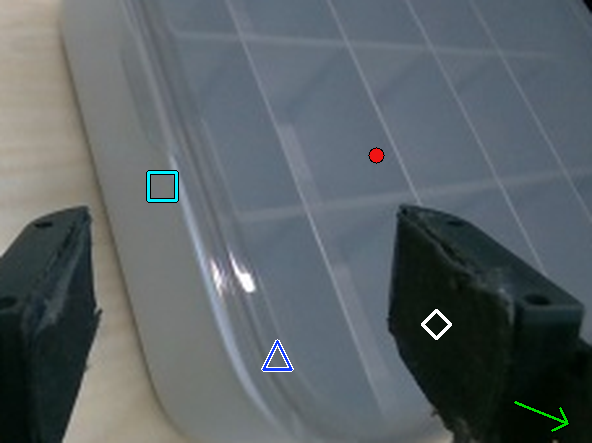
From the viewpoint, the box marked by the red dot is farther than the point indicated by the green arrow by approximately 164 mm.
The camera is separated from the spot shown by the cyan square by 191 mm.
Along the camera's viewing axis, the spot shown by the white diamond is 90 mm out.
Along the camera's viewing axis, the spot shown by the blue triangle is 167 mm out.
